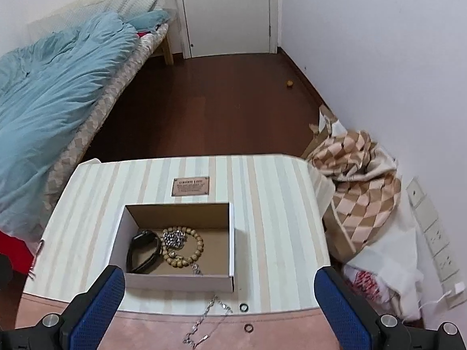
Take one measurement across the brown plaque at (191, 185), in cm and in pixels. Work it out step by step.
True span ≈ 7.6 cm
Edges: (172, 187), (209, 185)
Apparent span = √((209 - 172)² + (187 - 185)²) = 37 px
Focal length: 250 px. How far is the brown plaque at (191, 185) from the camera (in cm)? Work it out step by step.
Distance = focal length × true span / apparent span = 250 × 7.6 / 37 = 51.4 cm
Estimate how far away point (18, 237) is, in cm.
44.5
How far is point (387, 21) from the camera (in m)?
0.56
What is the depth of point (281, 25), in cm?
187.4
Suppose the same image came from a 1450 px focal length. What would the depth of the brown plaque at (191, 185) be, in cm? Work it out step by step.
Distance = focal length × true span / apparent span = 1450 × 7.6 / 37 = 297.8 cm
